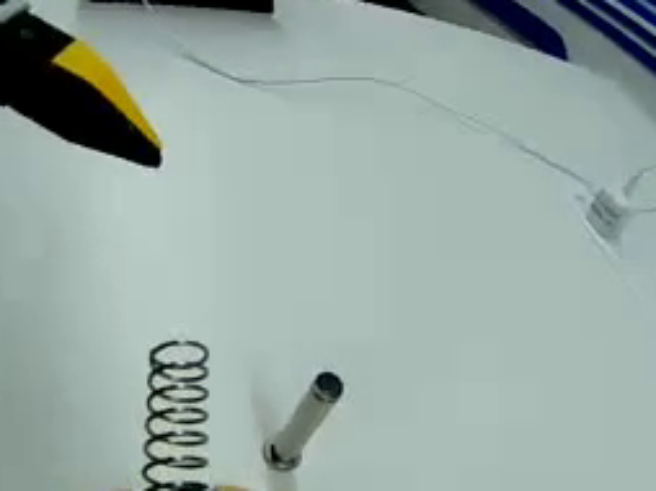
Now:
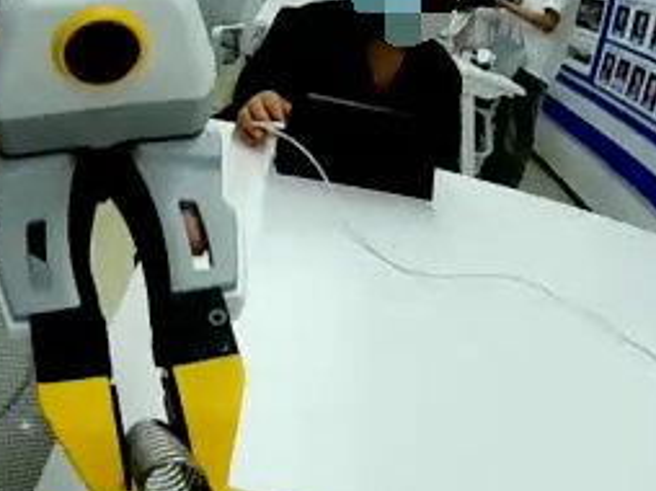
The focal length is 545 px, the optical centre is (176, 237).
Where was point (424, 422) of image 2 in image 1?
[284, 245]
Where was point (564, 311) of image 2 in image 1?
[441, 115]
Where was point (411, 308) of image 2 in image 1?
[254, 119]
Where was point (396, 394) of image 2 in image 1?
[243, 214]
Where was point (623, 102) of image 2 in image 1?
out of view
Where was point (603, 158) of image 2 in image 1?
out of view
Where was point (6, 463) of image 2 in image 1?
out of view
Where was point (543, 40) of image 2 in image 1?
out of view
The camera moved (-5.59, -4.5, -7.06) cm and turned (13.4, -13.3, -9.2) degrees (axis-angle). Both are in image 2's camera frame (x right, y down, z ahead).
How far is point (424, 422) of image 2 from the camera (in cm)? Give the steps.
Match in image 1: (284, 245)
Lens distortion: too large to triangulate
Estimated depth ≈ 35.8 cm
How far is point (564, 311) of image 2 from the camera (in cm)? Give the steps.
Match in image 1: (441, 115)
Lens distortion: too large to triangulate
Estimated depth ≈ 50.2 cm
